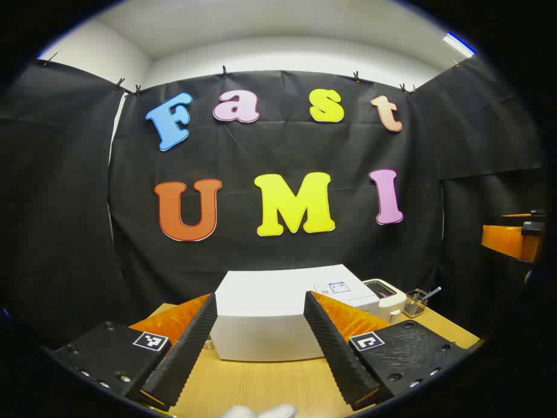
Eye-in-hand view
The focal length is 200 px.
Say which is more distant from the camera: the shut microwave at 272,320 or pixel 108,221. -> pixel 108,221
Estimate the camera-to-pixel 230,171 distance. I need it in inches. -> 30.7 inches
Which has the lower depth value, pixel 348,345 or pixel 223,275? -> pixel 348,345
